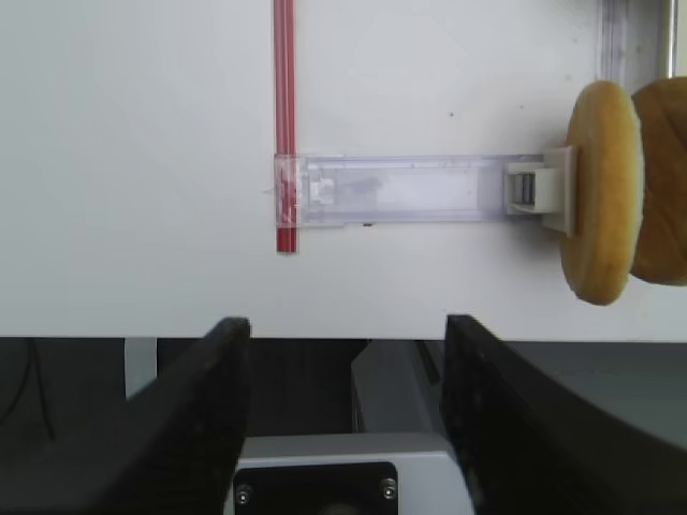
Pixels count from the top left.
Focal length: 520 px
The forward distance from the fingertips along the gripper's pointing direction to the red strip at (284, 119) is 17.6 cm.
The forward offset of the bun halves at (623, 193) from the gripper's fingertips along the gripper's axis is 6.9 cm.
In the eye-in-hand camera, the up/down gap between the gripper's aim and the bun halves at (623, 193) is 1.7 cm up.
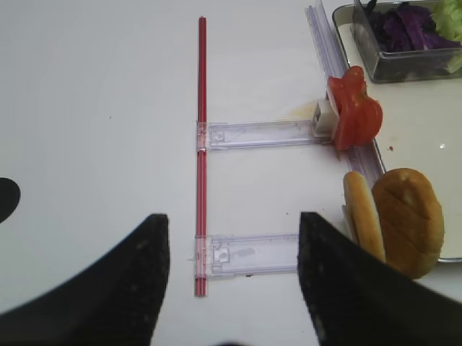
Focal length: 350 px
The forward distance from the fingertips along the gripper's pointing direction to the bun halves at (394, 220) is 14.5 cm.
